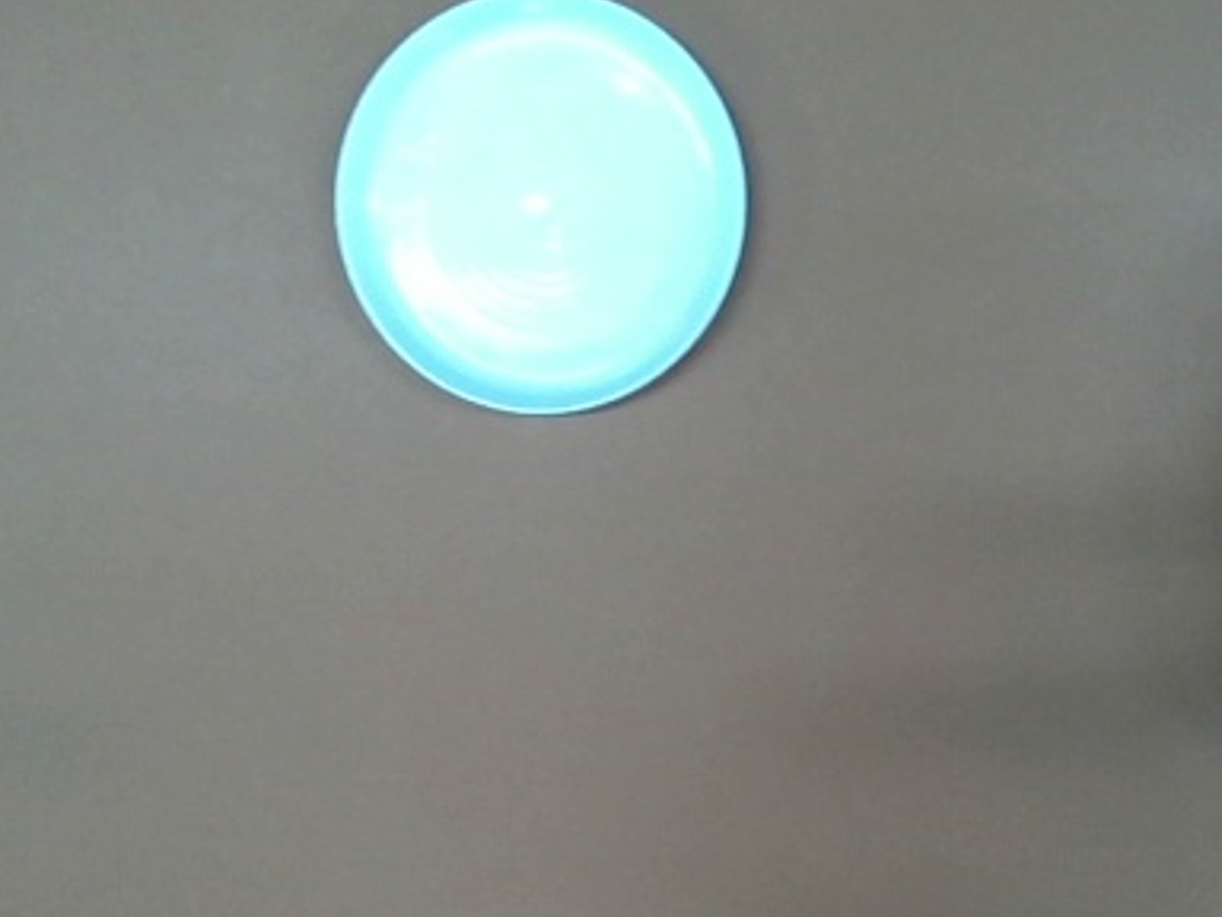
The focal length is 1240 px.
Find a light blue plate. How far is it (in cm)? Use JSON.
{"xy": [545, 163], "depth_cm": 56.5}
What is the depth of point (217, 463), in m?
0.60
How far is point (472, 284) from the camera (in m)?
0.58
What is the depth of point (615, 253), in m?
0.57
